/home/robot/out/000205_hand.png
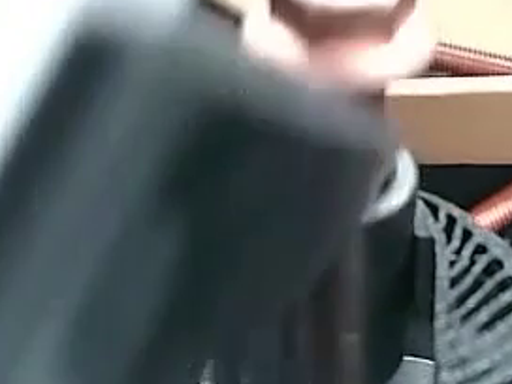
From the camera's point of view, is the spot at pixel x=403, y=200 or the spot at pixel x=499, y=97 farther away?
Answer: Between the spot at pixel x=499, y=97 and the spot at pixel x=403, y=200, the greater distance from the camera belongs to the spot at pixel x=499, y=97.
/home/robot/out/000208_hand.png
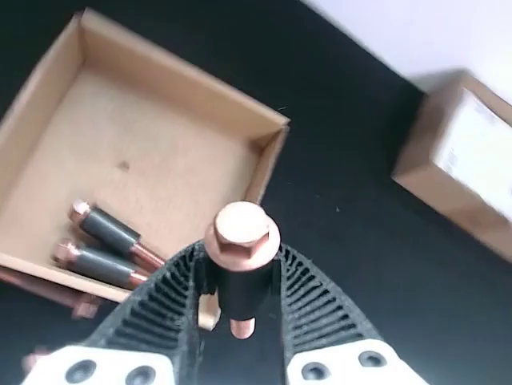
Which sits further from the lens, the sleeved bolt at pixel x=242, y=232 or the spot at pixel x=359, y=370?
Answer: For the spot at pixel x=359, y=370 versus the sleeved bolt at pixel x=242, y=232, the deeper object is the sleeved bolt at pixel x=242, y=232.
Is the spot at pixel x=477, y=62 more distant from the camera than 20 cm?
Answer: yes
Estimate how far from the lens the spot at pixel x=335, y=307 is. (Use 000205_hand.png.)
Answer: The spot at pixel x=335, y=307 appears at a camera distance of 11.9 cm.
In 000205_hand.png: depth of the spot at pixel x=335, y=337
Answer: The distance between the lens and the spot at pixel x=335, y=337 is 12.3 cm.
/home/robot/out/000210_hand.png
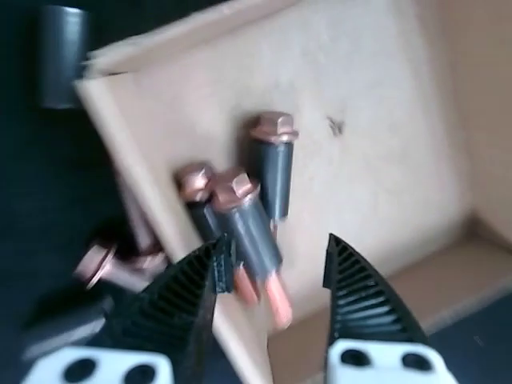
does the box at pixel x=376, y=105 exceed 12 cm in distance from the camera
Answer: yes
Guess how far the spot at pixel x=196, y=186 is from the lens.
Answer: Relative to the camera, the spot at pixel x=196, y=186 sits at a depth of 16.2 cm.
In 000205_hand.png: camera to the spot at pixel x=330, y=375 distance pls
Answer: Relative to the camera, the spot at pixel x=330, y=375 sits at a depth of 12.8 cm.
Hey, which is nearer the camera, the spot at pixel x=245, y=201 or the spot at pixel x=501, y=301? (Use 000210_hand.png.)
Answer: Comparing the spot at pixel x=245, y=201 and the spot at pixel x=501, y=301, the smaller distance from the camera belongs to the spot at pixel x=245, y=201.
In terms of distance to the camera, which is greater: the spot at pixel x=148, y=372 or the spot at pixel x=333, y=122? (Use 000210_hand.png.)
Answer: Of the spot at pixel x=148, y=372 and the spot at pixel x=333, y=122, the more distant from the viewpoint is the spot at pixel x=333, y=122.
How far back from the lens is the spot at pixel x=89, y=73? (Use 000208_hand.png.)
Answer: Seen from the camera, the spot at pixel x=89, y=73 lies at a depth of 27.4 cm.
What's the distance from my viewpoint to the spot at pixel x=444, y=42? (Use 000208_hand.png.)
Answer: Seen from the camera, the spot at pixel x=444, y=42 lies at a depth of 32.7 cm.
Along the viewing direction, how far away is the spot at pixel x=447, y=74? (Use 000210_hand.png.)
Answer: The camera sees the spot at pixel x=447, y=74 at a depth of 19.0 cm.
